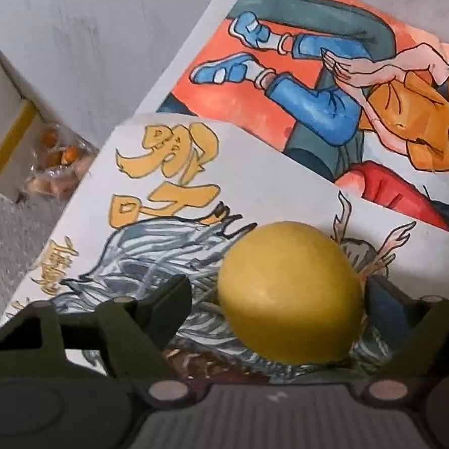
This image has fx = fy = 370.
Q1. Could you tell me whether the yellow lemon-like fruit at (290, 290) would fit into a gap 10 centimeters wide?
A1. yes

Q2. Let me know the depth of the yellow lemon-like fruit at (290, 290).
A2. 12.8 centimeters

